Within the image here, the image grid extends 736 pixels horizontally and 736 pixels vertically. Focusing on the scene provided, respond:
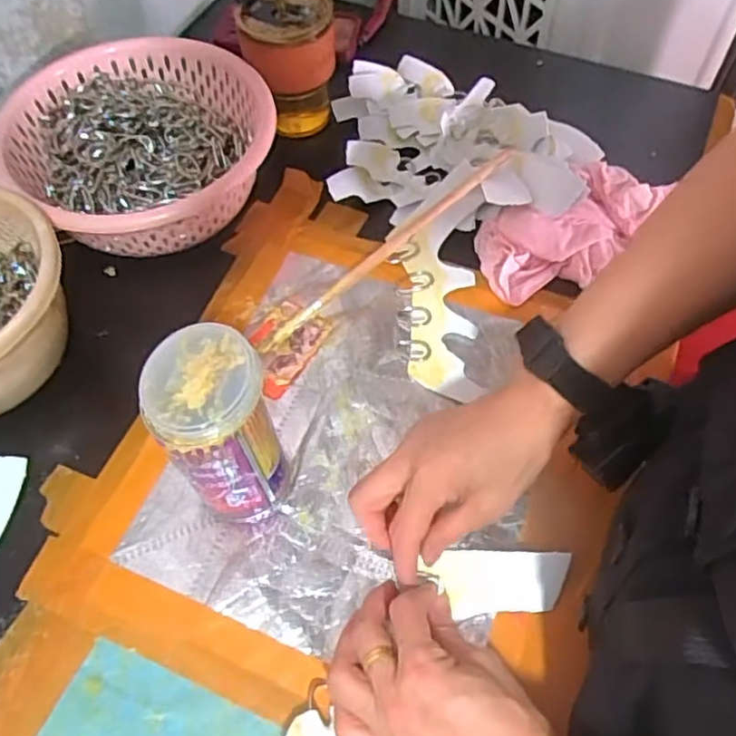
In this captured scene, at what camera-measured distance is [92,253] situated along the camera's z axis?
1.822 feet

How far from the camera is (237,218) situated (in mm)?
590

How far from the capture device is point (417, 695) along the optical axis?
13.08 inches

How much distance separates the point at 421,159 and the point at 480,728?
0.484 m

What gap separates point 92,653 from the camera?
1.329ft

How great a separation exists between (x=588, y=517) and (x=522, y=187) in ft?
0.917

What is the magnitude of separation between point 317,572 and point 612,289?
252 mm

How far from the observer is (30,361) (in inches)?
18.07

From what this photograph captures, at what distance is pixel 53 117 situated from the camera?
0.581 meters

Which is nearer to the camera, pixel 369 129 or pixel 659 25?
pixel 369 129

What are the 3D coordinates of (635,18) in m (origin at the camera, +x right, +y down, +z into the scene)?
(0.318, -0.415, 0.780)

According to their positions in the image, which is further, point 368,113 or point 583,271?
point 368,113

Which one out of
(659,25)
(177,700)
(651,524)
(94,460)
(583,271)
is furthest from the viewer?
(659,25)

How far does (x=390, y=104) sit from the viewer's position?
24.89 inches

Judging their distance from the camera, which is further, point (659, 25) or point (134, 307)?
point (659, 25)

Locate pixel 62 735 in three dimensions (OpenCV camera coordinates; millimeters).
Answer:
(-175, 211, 382)

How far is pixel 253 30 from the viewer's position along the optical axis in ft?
1.852

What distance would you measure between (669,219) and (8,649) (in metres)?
0.454

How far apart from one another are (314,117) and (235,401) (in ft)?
1.350

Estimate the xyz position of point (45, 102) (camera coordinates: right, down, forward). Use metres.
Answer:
(-0.281, -0.231, 0.577)

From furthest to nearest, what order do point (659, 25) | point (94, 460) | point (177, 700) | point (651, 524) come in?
point (659, 25)
point (94, 460)
point (177, 700)
point (651, 524)

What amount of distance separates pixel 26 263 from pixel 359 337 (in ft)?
0.853

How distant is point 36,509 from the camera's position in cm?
45.7
